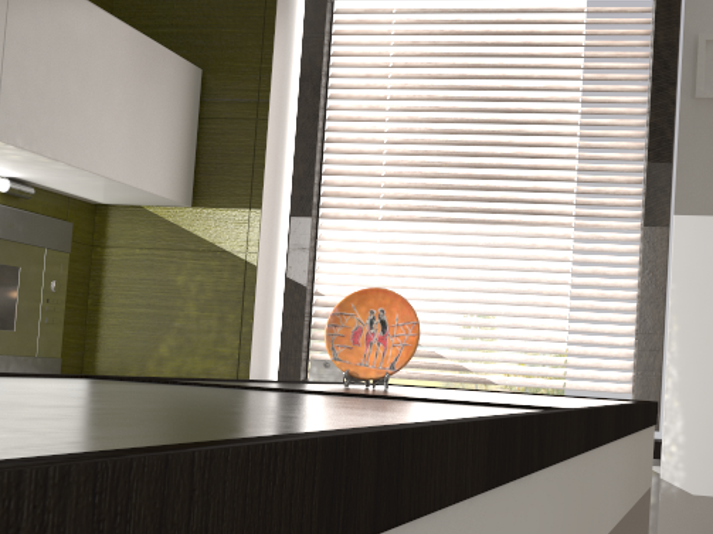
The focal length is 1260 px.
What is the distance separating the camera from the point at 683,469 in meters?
3.33

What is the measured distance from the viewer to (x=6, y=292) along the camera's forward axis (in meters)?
3.57

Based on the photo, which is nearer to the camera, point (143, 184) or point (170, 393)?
point (170, 393)

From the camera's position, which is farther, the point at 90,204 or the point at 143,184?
the point at 90,204

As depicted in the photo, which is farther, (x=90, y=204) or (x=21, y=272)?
(x=90, y=204)

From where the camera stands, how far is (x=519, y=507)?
1.08 metres

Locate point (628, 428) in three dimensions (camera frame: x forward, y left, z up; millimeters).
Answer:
(2099, -461, -274)

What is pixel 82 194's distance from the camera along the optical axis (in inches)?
151

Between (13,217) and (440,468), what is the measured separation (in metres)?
3.00

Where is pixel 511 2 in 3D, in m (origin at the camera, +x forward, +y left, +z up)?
(15.33, -1.89, 3.24)

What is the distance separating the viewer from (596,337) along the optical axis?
3.75m

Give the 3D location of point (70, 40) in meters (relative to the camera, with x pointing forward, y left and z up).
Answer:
(3.22, 0.71, 0.57)

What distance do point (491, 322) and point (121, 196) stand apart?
1172 mm

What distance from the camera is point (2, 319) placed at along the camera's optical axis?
3.55 meters

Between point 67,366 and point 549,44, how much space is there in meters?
1.78

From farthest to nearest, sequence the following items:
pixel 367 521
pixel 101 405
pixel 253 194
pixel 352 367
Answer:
pixel 253 194 > pixel 352 367 > pixel 101 405 > pixel 367 521

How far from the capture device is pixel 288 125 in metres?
4.07

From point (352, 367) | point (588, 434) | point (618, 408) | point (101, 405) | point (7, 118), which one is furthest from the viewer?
point (7, 118)

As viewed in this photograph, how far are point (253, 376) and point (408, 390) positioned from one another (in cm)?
149

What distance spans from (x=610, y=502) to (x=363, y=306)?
27.6 inches

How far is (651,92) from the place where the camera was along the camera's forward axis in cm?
372

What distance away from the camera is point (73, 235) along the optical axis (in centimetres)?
392

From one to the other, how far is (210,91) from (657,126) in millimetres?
1379
